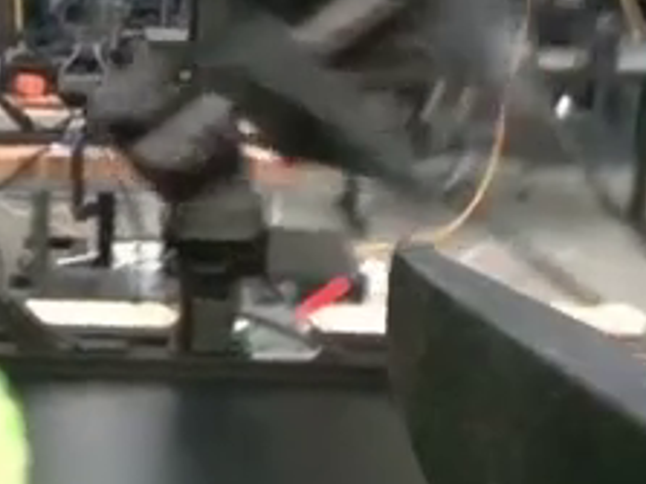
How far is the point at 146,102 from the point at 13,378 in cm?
47.2

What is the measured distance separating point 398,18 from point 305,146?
49mm

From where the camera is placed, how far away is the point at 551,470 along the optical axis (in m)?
0.084

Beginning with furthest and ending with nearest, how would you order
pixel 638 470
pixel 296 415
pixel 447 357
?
pixel 296 415 > pixel 447 357 > pixel 638 470

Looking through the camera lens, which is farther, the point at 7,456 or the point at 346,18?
the point at 7,456

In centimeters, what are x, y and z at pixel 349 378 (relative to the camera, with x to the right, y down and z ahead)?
(1.6, 10.5, 78.1)

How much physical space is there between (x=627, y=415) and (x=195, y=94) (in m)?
0.270

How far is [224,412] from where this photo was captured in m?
0.711

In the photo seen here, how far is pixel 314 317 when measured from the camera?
33.47 inches

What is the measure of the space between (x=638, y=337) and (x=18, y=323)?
50.5 centimetres

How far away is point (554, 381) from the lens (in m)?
0.083

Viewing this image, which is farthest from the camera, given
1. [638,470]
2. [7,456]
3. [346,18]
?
[7,456]

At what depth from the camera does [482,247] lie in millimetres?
3988

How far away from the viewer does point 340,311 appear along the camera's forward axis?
0.872 metres

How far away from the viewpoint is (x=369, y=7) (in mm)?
300

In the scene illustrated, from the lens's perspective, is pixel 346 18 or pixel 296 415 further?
pixel 296 415

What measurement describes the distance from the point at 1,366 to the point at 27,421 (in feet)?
0.324

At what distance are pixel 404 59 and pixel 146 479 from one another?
39.3cm

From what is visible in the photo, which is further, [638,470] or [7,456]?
[7,456]

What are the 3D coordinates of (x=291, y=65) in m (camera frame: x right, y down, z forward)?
(-0.010, -0.055, 0.295)

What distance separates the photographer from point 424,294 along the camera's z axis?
0.101m

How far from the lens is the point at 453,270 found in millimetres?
101

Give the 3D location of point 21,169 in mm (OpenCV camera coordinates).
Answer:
(-581, -136, 1764)
